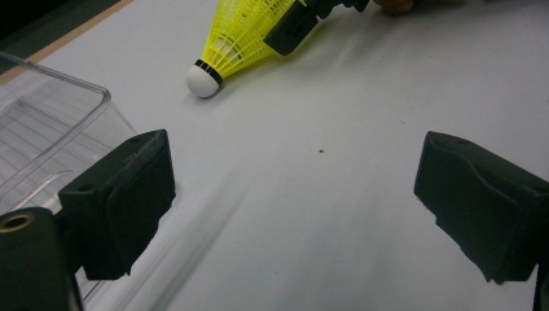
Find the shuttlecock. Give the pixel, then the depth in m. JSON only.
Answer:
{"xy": [240, 33], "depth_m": 0.228}

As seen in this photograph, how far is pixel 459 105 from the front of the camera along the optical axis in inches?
7.20

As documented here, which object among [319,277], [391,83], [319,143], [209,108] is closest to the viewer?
[319,277]

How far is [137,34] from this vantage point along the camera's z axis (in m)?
0.350

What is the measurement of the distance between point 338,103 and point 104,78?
0.818 feet

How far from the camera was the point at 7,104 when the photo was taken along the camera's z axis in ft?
0.975

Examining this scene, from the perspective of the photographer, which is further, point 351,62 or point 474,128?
point 351,62

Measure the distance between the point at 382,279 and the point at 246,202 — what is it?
0.083 metres

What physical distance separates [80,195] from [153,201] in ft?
0.073

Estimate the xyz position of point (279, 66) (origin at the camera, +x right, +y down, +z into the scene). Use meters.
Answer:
(0.004, -0.079, 0.249)

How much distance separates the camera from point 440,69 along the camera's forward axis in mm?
207

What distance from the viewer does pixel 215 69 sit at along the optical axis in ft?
0.747

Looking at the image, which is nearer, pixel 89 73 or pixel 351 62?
pixel 351 62

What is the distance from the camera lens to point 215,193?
0.177 m

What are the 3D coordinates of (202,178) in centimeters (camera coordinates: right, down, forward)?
(-4.8, 1.5, 18.7)

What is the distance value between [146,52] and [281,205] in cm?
25.6

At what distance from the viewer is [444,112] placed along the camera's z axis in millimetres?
182

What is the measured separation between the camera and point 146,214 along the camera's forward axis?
7.9 centimetres
